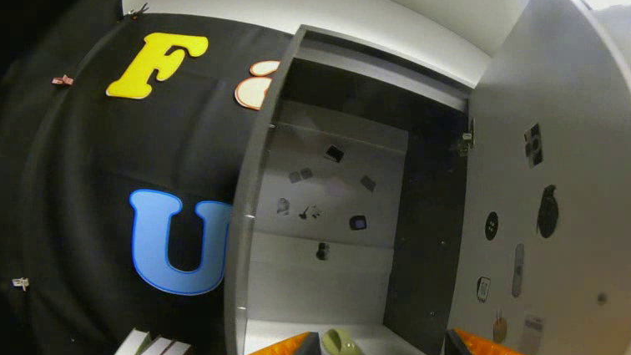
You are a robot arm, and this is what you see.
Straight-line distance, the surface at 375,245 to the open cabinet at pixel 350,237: 7 cm.
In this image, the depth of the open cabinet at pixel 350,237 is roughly 64 cm.
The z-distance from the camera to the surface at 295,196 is 63 cm.
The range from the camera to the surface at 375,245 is 65 cm.
